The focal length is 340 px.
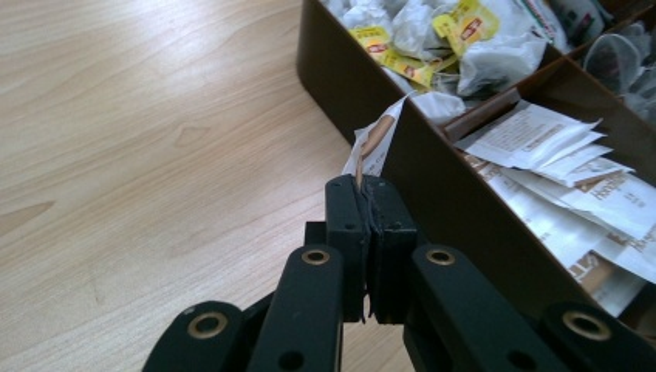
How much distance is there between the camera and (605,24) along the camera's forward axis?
0.23 metres

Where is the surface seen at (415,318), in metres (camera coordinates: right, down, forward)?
(0.019, 0.030, 0.075)

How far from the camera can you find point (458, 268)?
0.07 metres

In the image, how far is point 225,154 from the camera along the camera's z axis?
191 millimetres

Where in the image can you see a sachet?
[375, 143]

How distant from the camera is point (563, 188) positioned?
0.577 ft

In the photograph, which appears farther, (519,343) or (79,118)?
(79,118)

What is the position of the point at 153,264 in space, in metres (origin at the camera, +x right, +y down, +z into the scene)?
(-0.083, 0.037, 0.159)

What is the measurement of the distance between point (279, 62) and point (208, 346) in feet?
0.69

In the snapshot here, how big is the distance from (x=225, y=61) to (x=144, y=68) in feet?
0.16

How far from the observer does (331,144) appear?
0.21 metres

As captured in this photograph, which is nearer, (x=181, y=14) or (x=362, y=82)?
(x=362, y=82)

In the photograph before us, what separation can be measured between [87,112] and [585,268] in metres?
0.28

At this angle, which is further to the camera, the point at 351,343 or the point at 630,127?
the point at 630,127

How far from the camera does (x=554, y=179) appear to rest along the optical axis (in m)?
0.17

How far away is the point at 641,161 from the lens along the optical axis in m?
0.19

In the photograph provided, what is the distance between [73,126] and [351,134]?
0.509 ft

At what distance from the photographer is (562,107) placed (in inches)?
8.39
